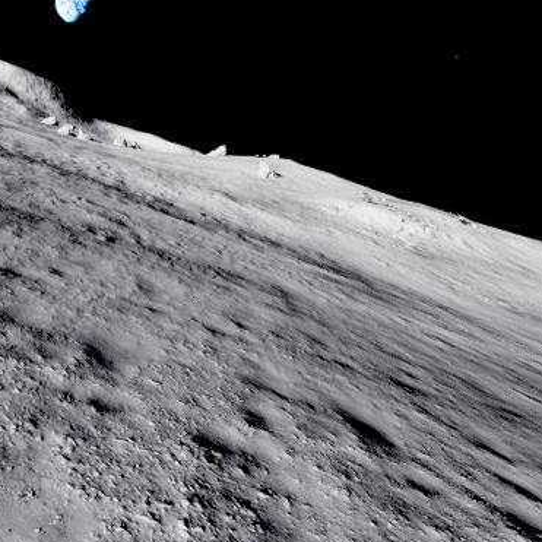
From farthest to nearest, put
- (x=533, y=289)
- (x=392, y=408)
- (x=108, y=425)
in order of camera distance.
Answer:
(x=533, y=289) → (x=392, y=408) → (x=108, y=425)

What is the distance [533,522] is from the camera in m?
6.37

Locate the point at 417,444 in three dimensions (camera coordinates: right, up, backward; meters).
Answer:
(2.24, -2.64, -7.49)

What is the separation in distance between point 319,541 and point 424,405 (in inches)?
214

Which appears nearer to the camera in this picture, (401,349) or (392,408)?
(392,408)

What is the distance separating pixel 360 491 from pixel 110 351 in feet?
12.9

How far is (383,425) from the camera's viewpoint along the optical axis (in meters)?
7.77

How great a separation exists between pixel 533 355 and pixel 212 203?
27310mm

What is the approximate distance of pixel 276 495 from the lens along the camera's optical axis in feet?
16.6

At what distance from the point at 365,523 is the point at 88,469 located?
9.44 feet

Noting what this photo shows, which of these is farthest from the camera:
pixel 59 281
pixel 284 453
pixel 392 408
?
pixel 59 281

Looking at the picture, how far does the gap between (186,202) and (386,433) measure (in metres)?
30.9

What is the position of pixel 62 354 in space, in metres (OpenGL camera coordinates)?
(-2.88, -1.13, -6.46)

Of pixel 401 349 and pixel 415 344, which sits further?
pixel 415 344

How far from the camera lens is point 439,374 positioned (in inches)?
474

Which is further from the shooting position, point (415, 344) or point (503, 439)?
point (415, 344)

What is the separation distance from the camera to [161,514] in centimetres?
425

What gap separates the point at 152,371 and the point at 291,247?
77.7 feet

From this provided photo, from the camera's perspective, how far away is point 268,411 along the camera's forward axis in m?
6.90

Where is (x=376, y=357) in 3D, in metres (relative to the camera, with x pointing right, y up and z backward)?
(2.55, -2.06, -11.70)

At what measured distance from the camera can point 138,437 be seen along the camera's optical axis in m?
5.22

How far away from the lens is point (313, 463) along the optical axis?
19.4ft

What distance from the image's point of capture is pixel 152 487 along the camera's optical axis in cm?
454
